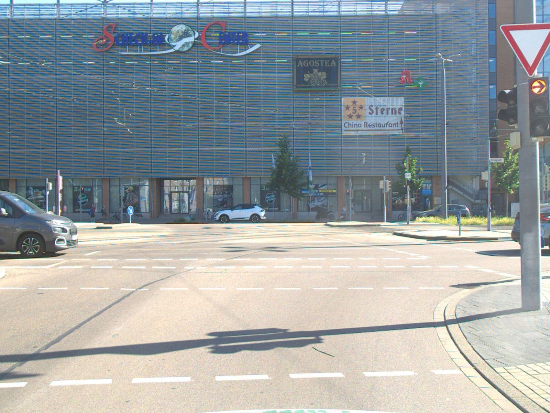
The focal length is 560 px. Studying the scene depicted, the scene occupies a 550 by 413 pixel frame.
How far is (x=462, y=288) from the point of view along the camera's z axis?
1045cm

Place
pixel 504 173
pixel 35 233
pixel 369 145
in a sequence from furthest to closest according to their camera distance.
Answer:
pixel 369 145
pixel 504 173
pixel 35 233

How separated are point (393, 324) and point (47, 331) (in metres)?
4.27

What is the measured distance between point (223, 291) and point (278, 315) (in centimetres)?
215

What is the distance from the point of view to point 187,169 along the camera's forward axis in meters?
62.8

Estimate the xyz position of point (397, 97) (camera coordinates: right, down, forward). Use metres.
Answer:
(13.76, -11.68, 62.17)

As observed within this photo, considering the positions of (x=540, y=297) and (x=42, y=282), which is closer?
(x=540, y=297)

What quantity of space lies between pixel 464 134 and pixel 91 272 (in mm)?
56966

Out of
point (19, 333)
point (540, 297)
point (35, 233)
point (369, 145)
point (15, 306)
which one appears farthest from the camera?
point (369, 145)

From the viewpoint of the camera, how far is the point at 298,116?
62453 mm

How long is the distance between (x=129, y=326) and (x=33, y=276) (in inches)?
199

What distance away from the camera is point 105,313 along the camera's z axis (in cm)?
780

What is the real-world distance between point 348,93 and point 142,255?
5018 centimetres

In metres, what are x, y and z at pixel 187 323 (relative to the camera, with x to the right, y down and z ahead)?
(-1.14, 1.44, 7.23)

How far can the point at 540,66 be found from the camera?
7.96m

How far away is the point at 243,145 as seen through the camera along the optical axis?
62.6m

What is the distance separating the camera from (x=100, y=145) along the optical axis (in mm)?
62930

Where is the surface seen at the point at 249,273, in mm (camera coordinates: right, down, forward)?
(-548, 1373, 12031)

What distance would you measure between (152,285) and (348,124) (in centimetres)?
5413

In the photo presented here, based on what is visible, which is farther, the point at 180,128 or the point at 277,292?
the point at 180,128

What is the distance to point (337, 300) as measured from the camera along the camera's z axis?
352 inches

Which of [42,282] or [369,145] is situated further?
[369,145]

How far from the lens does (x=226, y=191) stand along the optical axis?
63.2 meters
